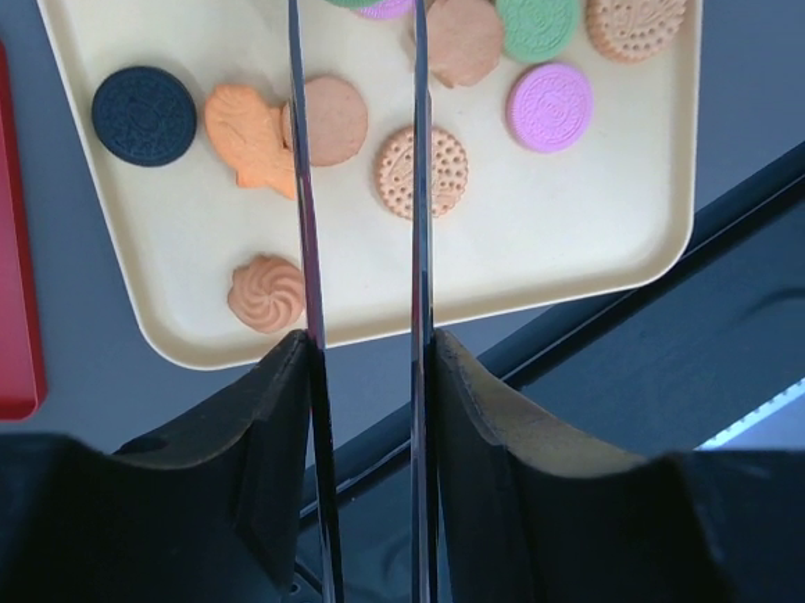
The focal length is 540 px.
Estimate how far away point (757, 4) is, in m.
0.283
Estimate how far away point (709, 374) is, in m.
0.349
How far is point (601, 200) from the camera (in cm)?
30.4
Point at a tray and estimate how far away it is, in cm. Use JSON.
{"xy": [585, 221], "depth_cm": 30.6}
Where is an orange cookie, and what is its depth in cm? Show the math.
Position in the image: (244, 133)
Edge pixels: (227, 84), (264, 186)
Size in the image = sqrt((264 - 227)**2 + (186 - 84)**2) = 109 px
True size ~ 4.9 cm
Distance from the camera = focal length * true size / size in the image = 540 * 4.9 / 109 = 24.3 cm
